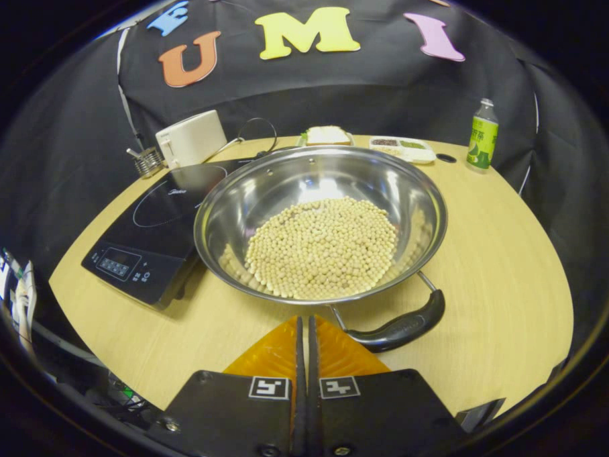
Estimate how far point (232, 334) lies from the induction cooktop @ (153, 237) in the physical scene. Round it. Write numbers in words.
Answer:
eighteen centimetres
